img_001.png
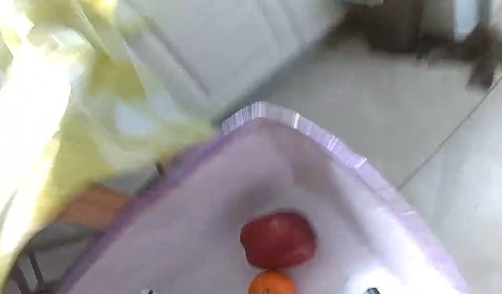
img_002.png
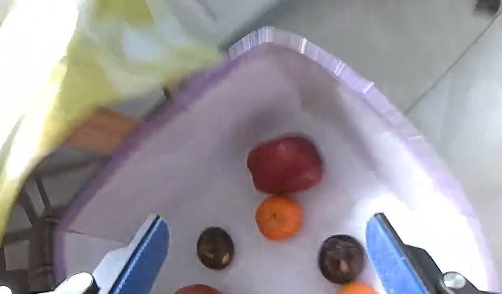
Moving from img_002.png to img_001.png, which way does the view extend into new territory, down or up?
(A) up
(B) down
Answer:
(A) up
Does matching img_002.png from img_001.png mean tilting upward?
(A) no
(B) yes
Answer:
(A) no
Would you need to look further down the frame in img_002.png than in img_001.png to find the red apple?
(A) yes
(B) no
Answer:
(B) no
